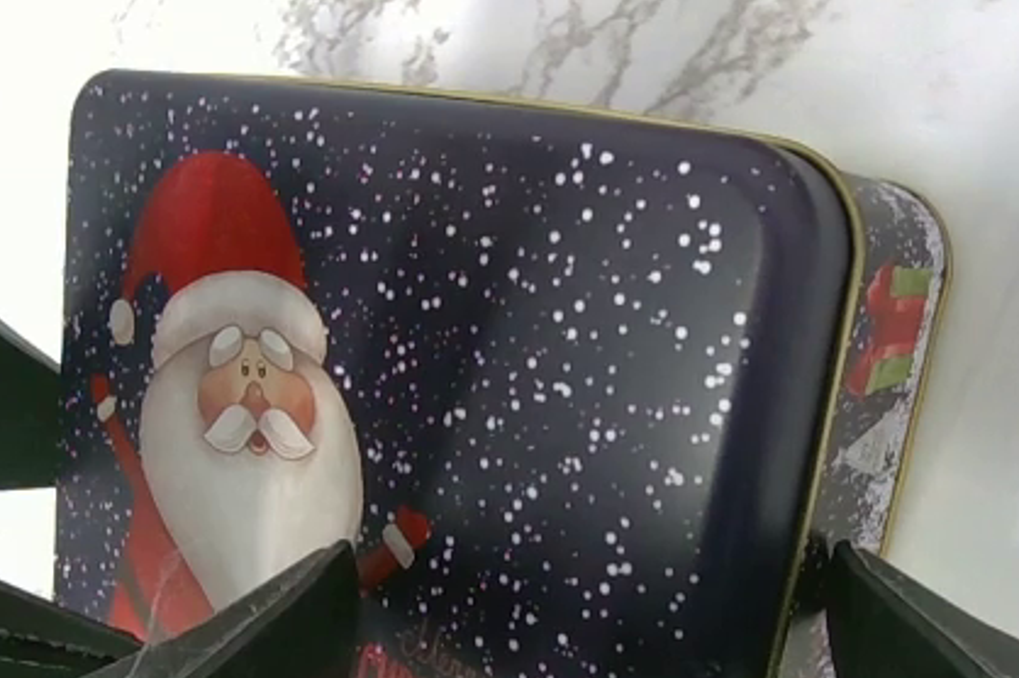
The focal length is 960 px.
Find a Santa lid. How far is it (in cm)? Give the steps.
Pixel: (215, 232)
Edges: (212, 152), (218, 330)
Apparent span = √((218 − 212)² + (330 − 152)²) = 178 px
Actual span ≈ 3.1 cm
Distance from the camera = focal length × actual span / apparent span = 960 × 3.1 / 178 = 16.7 cm
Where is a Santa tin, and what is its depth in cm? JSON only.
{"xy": [539, 354], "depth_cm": 13.2}
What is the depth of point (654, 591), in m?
0.124
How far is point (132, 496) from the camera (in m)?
0.193
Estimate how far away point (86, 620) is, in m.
0.147
